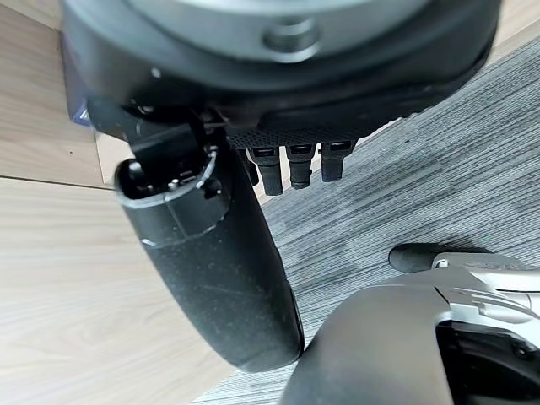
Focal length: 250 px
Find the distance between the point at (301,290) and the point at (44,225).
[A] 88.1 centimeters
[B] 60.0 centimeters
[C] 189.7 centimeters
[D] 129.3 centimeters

[B]

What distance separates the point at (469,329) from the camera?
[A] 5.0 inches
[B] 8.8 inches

[A]

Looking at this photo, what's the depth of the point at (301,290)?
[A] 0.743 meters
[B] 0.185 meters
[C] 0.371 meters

[A]

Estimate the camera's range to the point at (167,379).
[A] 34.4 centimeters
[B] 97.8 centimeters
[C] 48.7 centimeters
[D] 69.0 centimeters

[C]

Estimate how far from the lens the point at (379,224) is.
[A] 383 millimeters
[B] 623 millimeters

[B]

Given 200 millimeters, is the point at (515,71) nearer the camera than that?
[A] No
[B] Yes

[A]

